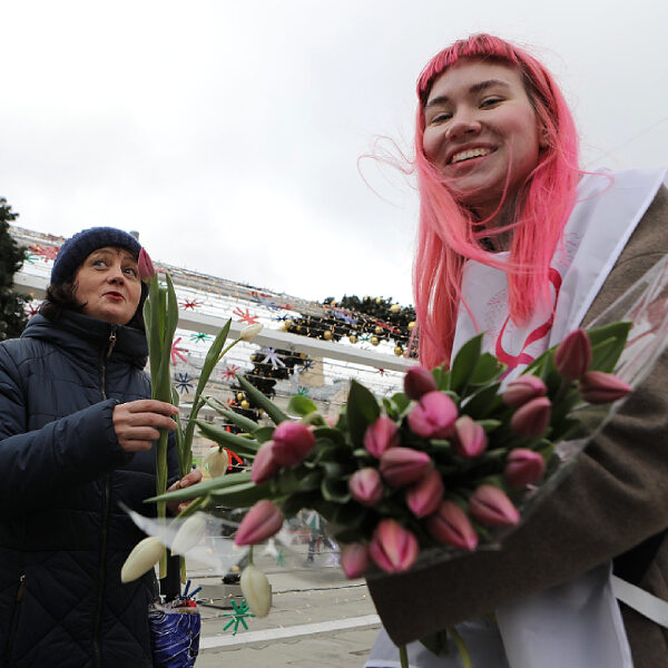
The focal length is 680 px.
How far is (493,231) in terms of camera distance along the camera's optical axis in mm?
1104

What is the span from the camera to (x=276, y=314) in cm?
564

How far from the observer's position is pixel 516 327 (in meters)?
0.98

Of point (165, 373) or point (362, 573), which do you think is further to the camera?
point (165, 373)

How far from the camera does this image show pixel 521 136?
1142mm

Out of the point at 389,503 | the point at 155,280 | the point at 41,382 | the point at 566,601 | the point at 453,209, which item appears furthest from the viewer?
the point at 41,382

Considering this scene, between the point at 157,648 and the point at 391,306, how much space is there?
5.08m

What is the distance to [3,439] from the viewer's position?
5.52 ft

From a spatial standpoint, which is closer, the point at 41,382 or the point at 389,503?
the point at 389,503

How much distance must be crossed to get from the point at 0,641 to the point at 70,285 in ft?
3.26

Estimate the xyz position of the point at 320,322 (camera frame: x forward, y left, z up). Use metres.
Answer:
(5.91, 0.12, 0.10)

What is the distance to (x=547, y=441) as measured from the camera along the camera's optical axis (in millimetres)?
584

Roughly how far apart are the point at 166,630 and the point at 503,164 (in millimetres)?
1318

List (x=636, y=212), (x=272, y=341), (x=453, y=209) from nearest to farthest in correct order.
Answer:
1. (x=636, y=212)
2. (x=453, y=209)
3. (x=272, y=341)

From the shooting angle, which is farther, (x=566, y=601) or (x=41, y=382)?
(x=41, y=382)

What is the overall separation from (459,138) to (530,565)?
2.49 ft

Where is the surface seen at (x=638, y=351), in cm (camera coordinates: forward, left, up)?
(66, -30, -2)

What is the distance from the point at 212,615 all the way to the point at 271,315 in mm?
2405

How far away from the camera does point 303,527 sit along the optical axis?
2.16ft

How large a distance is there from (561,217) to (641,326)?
377mm

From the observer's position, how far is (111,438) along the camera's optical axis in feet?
5.14

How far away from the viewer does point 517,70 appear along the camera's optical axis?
1210 mm

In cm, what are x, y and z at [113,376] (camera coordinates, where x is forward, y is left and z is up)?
(198, 64, -12)
